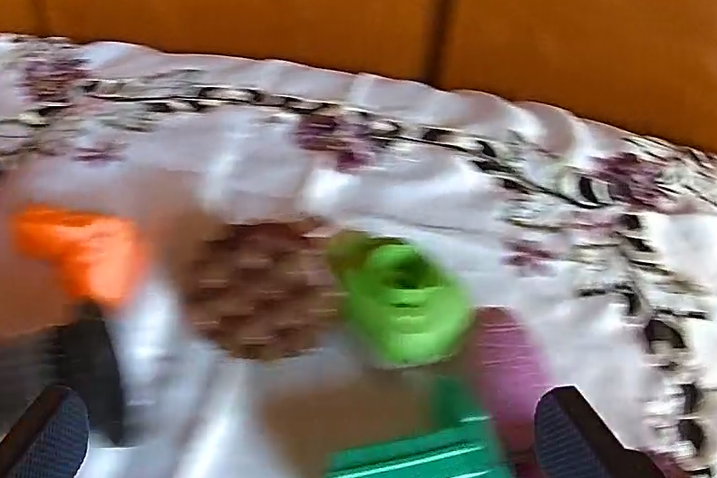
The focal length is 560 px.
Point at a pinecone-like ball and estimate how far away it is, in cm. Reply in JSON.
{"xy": [254, 287], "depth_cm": 21.8}
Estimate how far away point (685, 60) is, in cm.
38.5
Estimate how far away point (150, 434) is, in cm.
20.4
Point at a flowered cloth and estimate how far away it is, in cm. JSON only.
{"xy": [595, 228], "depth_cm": 30.8}
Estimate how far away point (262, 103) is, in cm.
37.3
